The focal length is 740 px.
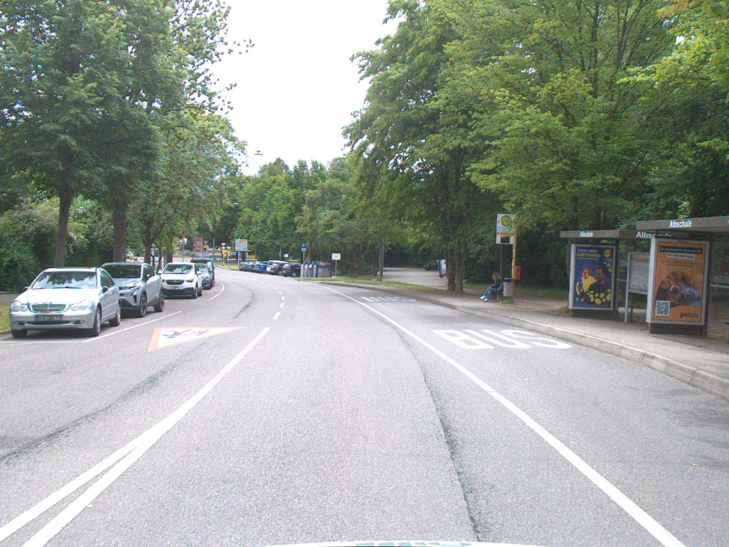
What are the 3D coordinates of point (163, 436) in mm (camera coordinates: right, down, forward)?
(-1849, 1427, 6808)

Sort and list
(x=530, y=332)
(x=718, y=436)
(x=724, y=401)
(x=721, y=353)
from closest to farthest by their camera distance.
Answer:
(x=718, y=436)
(x=724, y=401)
(x=721, y=353)
(x=530, y=332)

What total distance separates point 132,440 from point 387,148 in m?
32.9

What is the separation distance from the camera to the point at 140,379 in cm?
990

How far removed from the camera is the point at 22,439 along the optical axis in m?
6.73

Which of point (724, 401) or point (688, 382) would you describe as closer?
point (724, 401)

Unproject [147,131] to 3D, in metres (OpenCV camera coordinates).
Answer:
(-6.61, -4.12, 22.54)

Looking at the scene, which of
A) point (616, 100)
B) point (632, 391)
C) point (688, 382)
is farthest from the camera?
point (616, 100)

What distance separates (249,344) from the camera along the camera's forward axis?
14.1 metres

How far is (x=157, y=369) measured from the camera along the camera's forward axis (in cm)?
1077

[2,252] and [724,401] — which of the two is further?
[2,252]

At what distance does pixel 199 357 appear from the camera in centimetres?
1214

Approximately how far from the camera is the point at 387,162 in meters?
37.4

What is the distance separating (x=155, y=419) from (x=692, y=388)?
6.58m

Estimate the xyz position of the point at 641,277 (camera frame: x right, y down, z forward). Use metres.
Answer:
(7.70, 0.10, 20.33)

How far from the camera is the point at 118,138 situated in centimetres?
2309

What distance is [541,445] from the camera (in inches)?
255

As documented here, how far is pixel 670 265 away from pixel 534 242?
107 feet

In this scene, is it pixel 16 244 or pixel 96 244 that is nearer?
pixel 16 244

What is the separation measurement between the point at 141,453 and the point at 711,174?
86.4 ft

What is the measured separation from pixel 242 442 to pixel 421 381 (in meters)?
3.69

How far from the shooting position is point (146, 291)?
21986 millimetres

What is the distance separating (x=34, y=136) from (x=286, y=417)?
18.8 metres
